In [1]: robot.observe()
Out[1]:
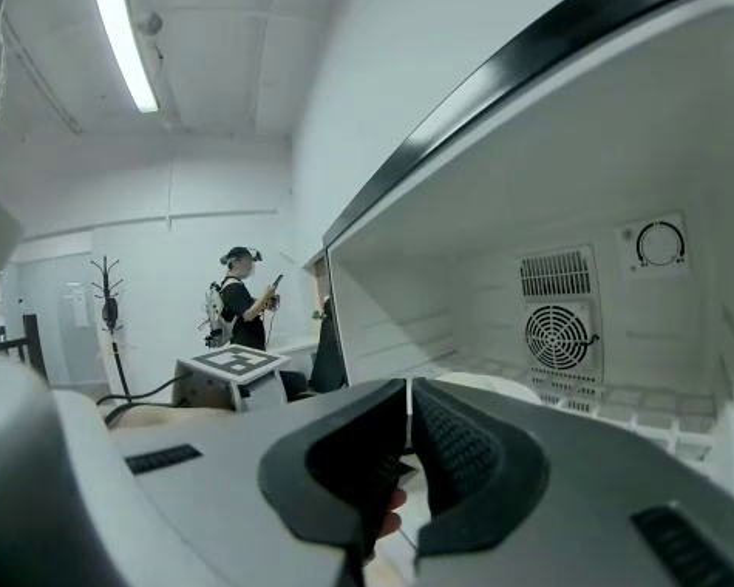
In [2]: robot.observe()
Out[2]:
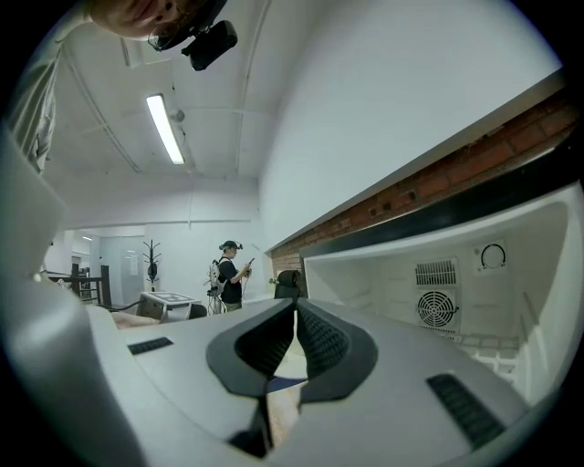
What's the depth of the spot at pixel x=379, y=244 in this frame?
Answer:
12.9 centimeters or so.
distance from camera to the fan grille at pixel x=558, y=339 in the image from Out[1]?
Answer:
Estimated at 21.9 centimeters.
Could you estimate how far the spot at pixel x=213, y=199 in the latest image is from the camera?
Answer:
258.6 centimeters, roughly.
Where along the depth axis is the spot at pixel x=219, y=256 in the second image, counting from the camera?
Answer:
I'd estimate 242.6 centimeters.
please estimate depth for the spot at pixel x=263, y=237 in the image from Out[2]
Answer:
The depth is 256.5 centimeters.
